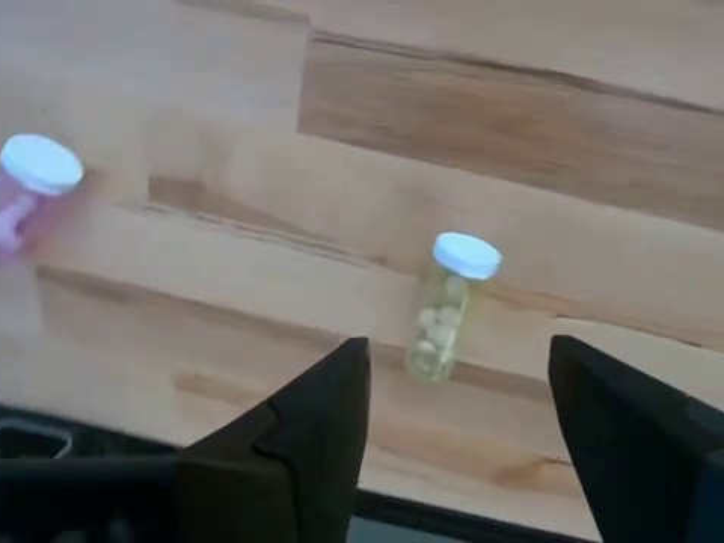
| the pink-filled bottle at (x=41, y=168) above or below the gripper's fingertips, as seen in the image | above |
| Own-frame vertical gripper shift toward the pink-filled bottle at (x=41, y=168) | up |
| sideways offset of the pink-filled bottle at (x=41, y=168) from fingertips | 164 millimetres to the left |
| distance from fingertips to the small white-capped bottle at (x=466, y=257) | 86 millimetres |
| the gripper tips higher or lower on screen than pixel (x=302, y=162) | lower |
